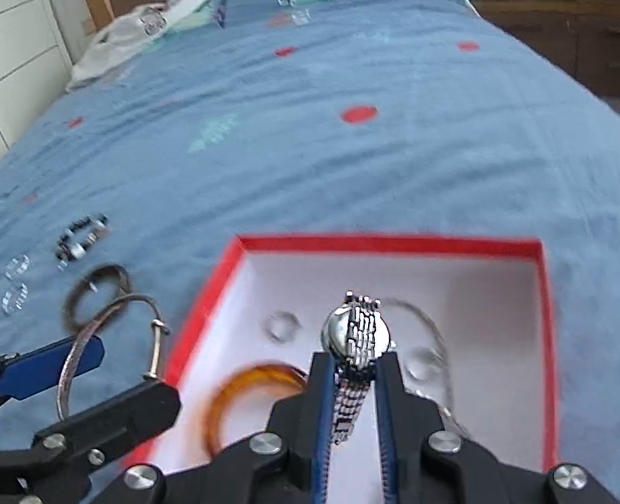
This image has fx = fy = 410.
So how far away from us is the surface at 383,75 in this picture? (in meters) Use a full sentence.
The surface at 383,75 lies at roughly 0.550 meters from the camera.
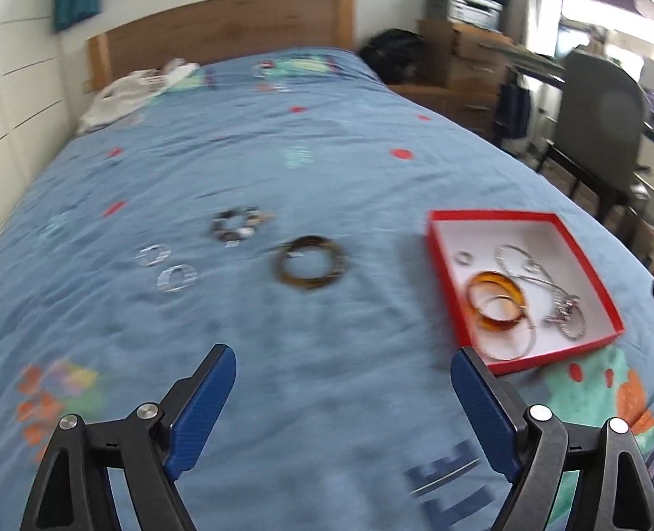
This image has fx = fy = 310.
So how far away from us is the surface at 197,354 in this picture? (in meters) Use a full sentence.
The surface at 197,354 lies at roughly 0.266 meters from the camera.
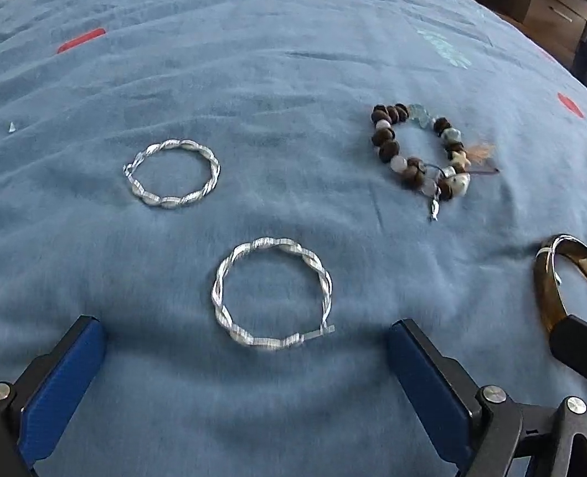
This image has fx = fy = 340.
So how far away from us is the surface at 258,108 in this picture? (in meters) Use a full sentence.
The surface at 258,108 lies at roughly 0.168 meters from the camera.
